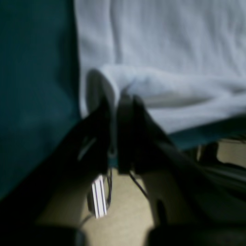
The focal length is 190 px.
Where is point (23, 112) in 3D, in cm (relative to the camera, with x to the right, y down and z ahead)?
(-6.9, -0.7, 12.7)

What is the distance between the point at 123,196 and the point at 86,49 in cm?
100.9

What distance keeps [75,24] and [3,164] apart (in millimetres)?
114

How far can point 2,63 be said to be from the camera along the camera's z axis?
120 mm

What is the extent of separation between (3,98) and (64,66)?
47mm

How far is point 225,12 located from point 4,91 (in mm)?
240

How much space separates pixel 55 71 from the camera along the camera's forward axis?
136 millimetres

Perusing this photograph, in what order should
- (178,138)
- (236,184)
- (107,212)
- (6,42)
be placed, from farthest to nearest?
(107,212)
(236,184)
(178,138)
(6,42)

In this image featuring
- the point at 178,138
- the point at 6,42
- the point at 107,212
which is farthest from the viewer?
the point at 107,212

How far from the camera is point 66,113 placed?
0.141 meters

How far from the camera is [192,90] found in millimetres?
188

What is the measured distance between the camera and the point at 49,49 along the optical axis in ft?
0.438

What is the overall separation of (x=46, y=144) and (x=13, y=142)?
21 mm

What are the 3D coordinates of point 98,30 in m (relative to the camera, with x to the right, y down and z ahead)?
(-0.020, -0.075, 0.151)

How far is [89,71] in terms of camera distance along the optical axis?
14.8 centimetres

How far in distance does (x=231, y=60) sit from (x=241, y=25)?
0.155ft

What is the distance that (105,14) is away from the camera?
0.504ft

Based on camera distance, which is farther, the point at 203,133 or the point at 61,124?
the point at 203,133

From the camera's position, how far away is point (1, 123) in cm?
12.1

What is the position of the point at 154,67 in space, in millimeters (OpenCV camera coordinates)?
(30, -52, 175)

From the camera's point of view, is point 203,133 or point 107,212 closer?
point 203,133

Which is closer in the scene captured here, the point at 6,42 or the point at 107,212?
the point at 6,42

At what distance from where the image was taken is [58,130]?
0.457 feet
